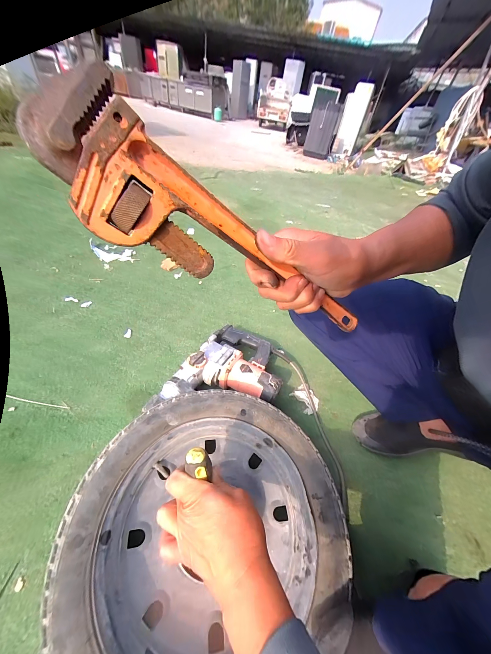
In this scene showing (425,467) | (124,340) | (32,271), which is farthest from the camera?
(32,271)

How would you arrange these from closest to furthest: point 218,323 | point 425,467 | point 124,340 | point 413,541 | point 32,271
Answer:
1. point 413,541
2. point 425,467
3. point 124,340
4. point 218,323
5. point 32,271

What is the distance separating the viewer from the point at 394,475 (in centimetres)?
52.6

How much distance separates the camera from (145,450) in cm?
40.0

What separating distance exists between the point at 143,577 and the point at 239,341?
50.8 centimetres

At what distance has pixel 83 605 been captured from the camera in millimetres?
291

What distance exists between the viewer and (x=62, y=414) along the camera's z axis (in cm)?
53.3

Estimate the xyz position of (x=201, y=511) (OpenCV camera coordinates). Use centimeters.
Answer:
(-5.0, 21.0, 26.4)

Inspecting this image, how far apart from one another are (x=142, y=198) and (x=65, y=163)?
0.05 metres

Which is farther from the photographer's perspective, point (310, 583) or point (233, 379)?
point (233, 379)

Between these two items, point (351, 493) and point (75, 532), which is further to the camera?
point (351, 493)

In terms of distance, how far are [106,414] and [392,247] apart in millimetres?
632

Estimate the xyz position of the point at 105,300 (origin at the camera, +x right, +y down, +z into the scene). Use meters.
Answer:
(-0.510, -0.097, 0.849)

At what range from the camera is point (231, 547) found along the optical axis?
0.788 ft

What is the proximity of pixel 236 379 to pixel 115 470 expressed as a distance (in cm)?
29.4

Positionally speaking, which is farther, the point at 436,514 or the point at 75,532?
the point at 436,514

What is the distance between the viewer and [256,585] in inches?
8.30

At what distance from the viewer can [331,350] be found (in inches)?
20.12

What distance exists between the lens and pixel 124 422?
20.95 inches

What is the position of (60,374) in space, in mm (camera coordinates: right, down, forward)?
(-479, 124, 601)

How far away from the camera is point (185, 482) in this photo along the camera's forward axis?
28.5 centimetres

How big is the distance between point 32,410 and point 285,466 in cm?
57.6

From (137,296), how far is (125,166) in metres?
0.78
